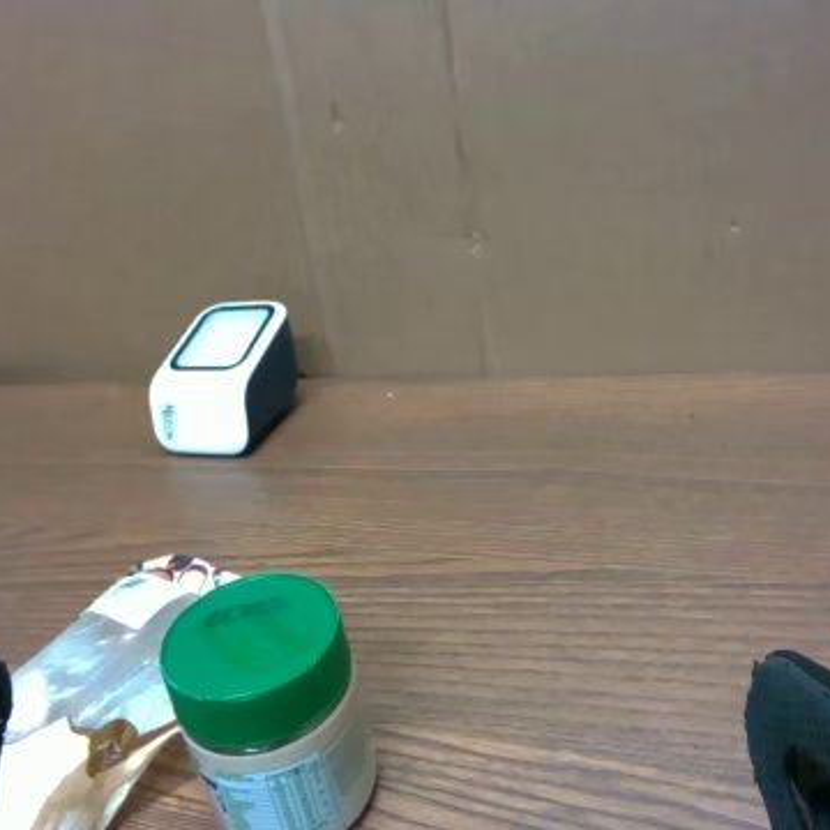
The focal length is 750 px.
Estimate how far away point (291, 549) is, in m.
0.459
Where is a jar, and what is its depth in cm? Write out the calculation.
Position in the image: (257, 658)
Edges: (183, 730), (356, 688)
Size in the image = √((356 - 183)² + (730 - 688)²) = 178 px
True size ≈ 6.0 cm
Depth = focal length · true size / size in the image = 750 · 6.0 / 178 = 25.3 cm
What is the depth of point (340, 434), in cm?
59.3
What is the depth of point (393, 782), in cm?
29.8
